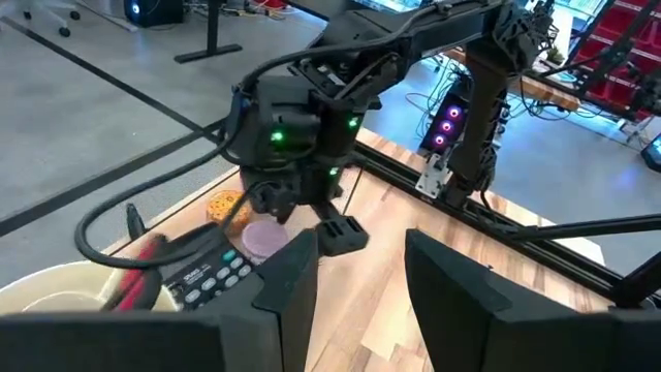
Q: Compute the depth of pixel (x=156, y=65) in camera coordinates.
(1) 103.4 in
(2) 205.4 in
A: (1) 103.4 in
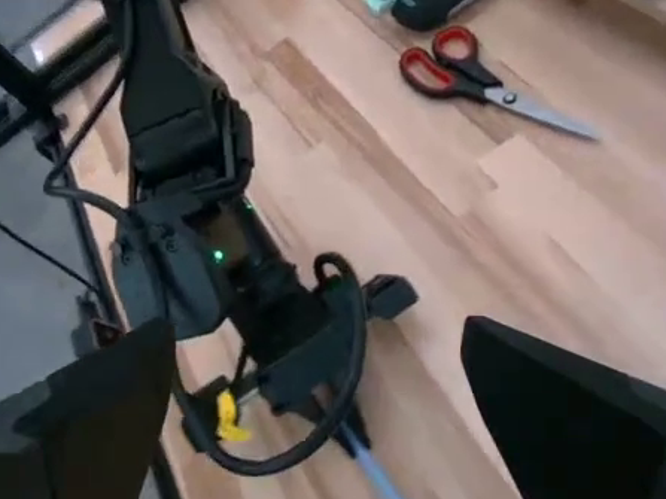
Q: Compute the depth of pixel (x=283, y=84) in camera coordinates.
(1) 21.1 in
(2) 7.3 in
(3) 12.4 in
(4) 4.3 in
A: (1) 21.1 in
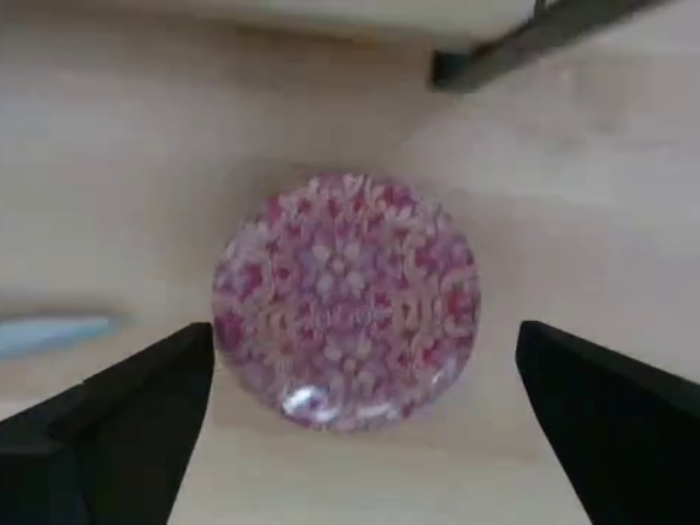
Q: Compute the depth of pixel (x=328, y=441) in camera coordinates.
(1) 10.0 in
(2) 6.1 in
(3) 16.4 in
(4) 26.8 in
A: (2) 6.1 in
